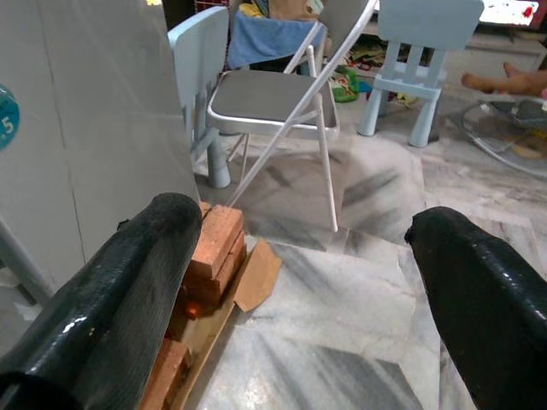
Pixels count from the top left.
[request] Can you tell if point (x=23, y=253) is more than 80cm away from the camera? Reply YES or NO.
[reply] NO
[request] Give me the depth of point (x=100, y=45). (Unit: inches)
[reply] 18.1in
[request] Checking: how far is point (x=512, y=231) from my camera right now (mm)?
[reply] 1166mm
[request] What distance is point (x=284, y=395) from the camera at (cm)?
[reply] 77.7cm
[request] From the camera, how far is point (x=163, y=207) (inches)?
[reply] 3.6in
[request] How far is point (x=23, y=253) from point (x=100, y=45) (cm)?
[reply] 28.0cm
